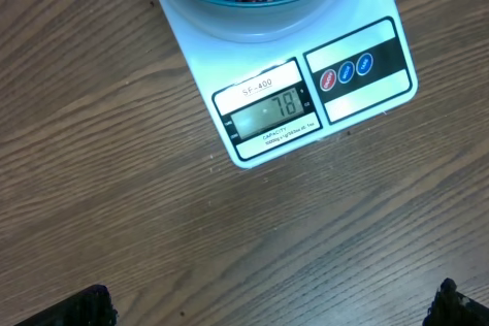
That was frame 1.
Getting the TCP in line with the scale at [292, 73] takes 1.1 centimetres to the right and 3.9 centimetres up.
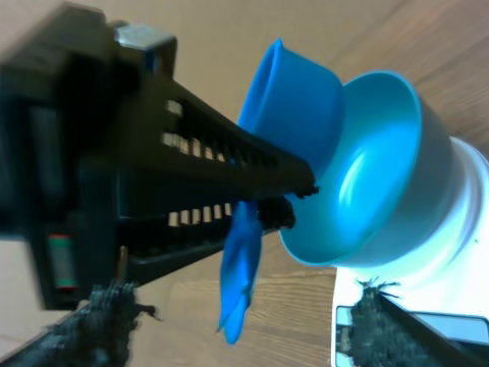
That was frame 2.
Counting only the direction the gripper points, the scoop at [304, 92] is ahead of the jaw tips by 8.7 centimetres.
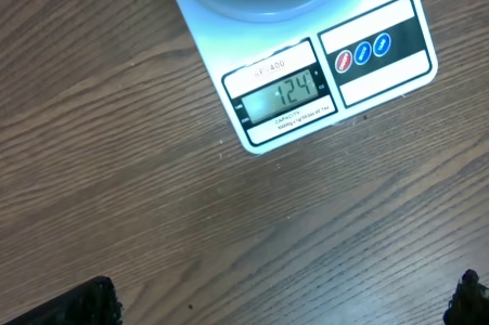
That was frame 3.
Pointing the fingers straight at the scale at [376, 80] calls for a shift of 6.2 centimetres to the right and 2.1 centimetres up.
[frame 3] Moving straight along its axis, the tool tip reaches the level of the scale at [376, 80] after 18.6 centimetres.
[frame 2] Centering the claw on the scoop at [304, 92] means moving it 2.6 centimetres to the right and 4.5 centimetres up.
